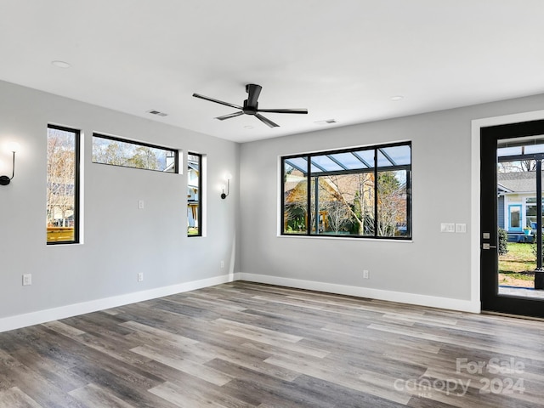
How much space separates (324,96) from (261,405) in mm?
3365

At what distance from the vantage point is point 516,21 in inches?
107

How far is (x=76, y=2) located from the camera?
2504 mm

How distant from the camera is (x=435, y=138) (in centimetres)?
500

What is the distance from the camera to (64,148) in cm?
461

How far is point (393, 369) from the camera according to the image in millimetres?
2951

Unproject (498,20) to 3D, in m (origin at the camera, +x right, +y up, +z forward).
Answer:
(1.67, 1.35, 2.71)

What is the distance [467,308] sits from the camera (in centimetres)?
469

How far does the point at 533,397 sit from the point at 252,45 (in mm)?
3341

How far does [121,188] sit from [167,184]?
782mm

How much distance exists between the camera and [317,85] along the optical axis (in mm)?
4055

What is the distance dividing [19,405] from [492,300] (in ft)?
16.2

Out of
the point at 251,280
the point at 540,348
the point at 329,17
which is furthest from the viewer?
the point at 251,280

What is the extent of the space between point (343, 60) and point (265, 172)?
3.49 meters

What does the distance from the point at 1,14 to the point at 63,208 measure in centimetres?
249

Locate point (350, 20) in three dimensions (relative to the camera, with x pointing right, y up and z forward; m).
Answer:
(0.58, 1.36, 2.73)

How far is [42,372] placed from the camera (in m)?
2.90

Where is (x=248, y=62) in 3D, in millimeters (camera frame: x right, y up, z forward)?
(-220, 1329, 3459)

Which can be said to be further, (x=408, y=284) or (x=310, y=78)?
(x=408, y=284)

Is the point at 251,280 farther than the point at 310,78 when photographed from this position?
Yes

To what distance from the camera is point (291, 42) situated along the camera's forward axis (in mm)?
3057

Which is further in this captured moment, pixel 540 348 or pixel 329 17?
pixel 540 348

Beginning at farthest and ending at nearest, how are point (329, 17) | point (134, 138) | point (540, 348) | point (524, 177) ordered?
point (134, 138)
point (524, 177)
point (540, 348)
point (329, 17)
